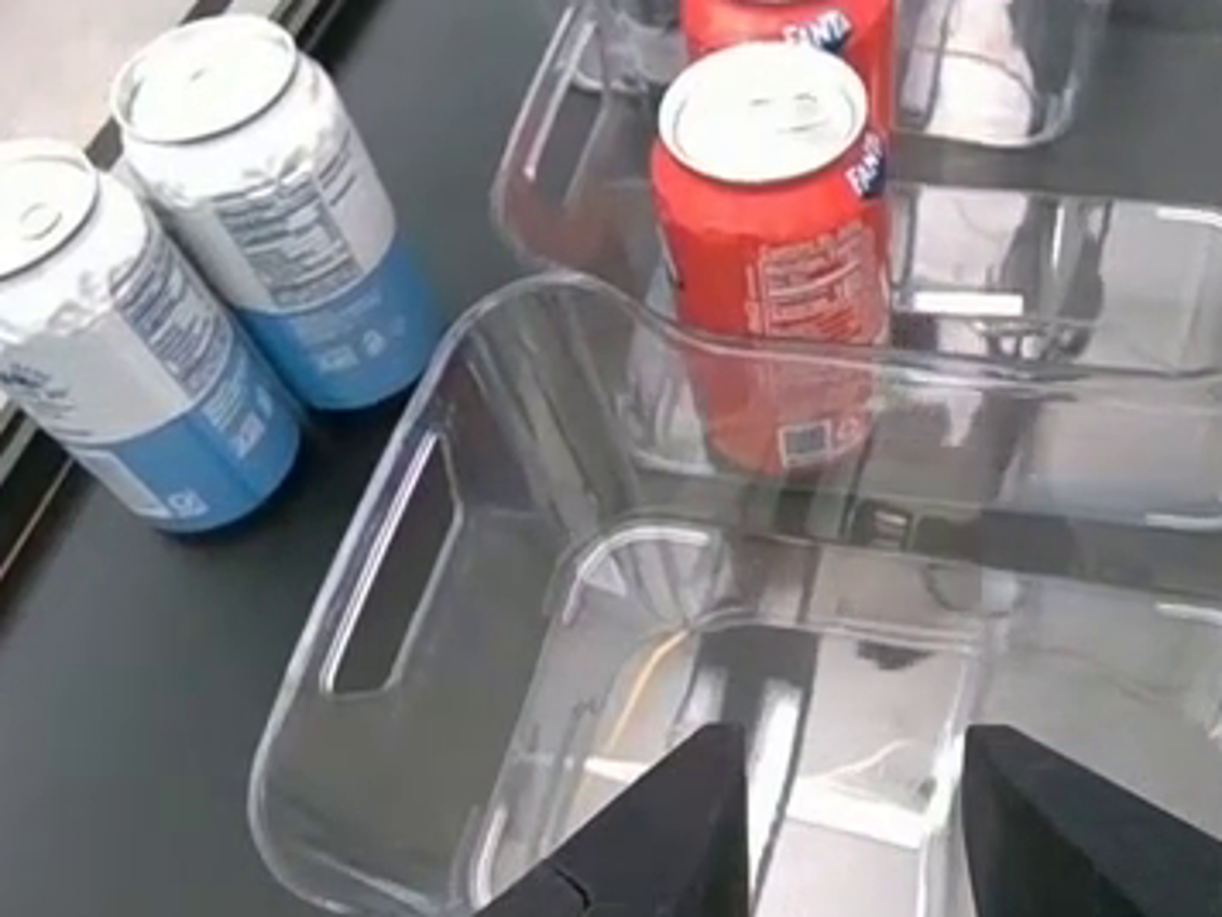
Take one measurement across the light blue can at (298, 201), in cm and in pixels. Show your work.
Real size: about 6.2 cm
Edges: (203, 273), (365, 151)
Size in the image = sqrt((365 - 203)^2 + (273 - 151)^2) = 203 px
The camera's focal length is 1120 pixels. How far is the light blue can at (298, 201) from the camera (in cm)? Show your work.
Depth = focal length * real size / size in the image = 1120 * 6.2 / 203 = 34.2 cm
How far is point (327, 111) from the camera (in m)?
0.329
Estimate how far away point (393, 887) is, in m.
0.285
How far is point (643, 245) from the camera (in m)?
0.404
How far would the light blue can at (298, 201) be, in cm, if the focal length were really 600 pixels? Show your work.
Depth = focal length * real size / size in the image = 600 * 6.2 / 203 = 18.3 cm
